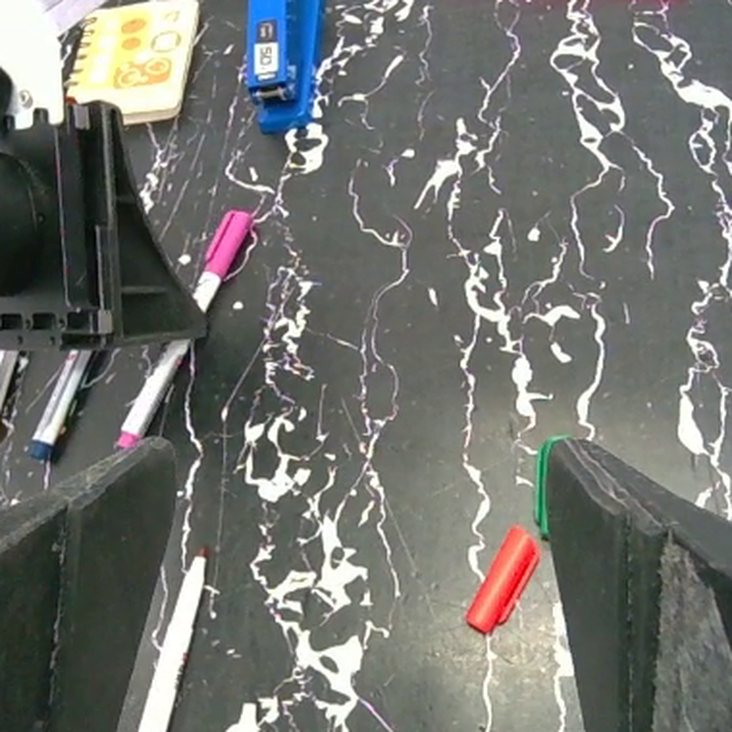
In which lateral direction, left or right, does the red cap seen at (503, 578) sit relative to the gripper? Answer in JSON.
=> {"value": "right"}
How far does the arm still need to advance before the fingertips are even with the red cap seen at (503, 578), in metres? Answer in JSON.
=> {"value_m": 0.041}
